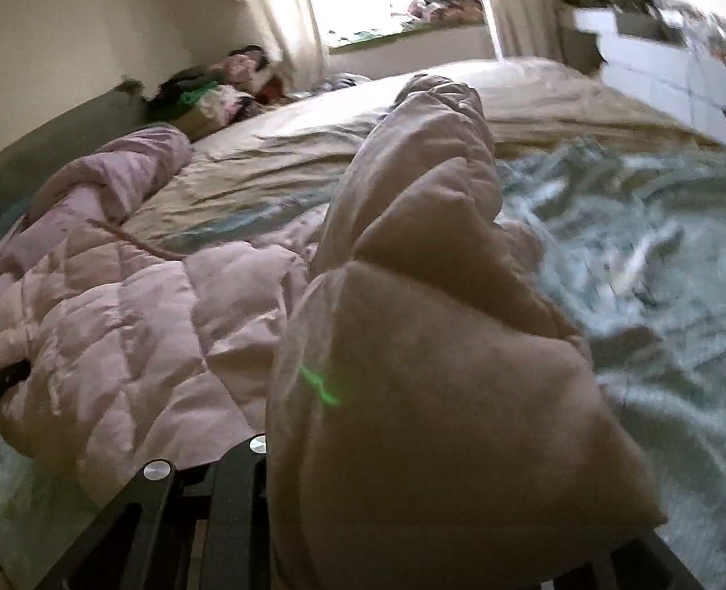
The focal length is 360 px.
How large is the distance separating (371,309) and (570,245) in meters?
0.278

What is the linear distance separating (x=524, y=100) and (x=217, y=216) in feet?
2.303

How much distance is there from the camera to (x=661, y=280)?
21.6 cm

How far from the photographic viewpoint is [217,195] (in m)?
0.733

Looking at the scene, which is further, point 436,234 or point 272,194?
point 272,194

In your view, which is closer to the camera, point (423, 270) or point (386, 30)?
point (423, 270)

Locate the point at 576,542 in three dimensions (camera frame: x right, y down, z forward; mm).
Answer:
(37, 44, 42)

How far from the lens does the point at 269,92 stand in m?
1.999

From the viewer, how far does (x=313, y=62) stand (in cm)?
209.4

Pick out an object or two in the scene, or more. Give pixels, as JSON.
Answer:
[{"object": "blue sheet", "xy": [689, 315]}]

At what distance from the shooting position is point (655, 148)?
35.6 centimetres

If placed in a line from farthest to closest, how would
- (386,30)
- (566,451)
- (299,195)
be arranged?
(386,30), (299,195), (566,451)

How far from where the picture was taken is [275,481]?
66 millimetres

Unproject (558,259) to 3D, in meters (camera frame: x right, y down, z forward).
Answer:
(0.166, -0.030, 0.268)

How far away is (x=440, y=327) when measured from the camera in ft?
0.250

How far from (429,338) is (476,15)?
2.784m

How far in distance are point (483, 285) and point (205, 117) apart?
80.16 inches

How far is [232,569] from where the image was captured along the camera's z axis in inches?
1.70
